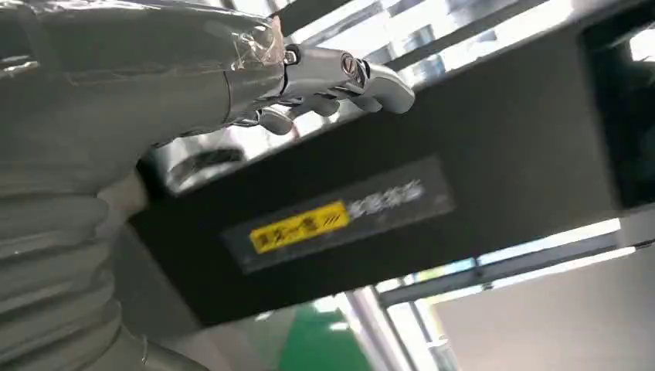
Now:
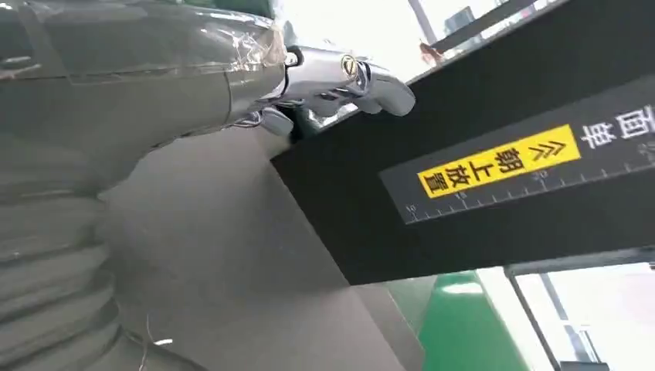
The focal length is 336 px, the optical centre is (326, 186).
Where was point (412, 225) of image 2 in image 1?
[249, 274]
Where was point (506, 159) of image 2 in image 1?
[307, 224]
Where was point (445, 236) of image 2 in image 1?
[273, 281]
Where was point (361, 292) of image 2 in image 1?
[214, 335]
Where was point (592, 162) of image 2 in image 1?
[355, 228]
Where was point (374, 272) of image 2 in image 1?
[222, 316]
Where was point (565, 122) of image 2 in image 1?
[339, 199]
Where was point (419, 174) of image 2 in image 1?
[250, 234]
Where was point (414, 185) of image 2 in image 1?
[247, 242]
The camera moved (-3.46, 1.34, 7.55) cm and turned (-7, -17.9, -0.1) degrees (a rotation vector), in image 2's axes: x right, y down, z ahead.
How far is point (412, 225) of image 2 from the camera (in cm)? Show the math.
Match in image 1: (249, 274)
Lens distortion: small
Without the rotation = (249, 274) rotated by (7, 17.9, 0.1) degrees = (356, 230)
Disparity in x = 356 − 412 = -56 px
Pixels from centre = 356 − 326 = 30 px
Depth = (focal length × move right − pixels from centre × move ahead) / disparity = (336 × (-3.46) − 30 × 7.55) / (-56) = (-1162.56 − 226.5) / (-56) = -1389.06 / (-56) = 24.8 cm
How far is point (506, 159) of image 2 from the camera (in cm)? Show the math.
Match in image 1: (307, 224)
Lens distortion: small
Without the rotation = (307, 224) rotated by (7, 17.9, 0.1) degrees = (414, 183)
Disparity in x = 414 − 506 = -92 px
Pixels from centre = 414 − 326 = 88 px
Depth = (focal length × move right − pixels from centre × move ahead) / disparity = (336 × (-3.46) − 88 × 7.55) / (-92) = (-1162.56 − 664.4) / (-92) = -1826.96 / (-92) = 19.9 cm
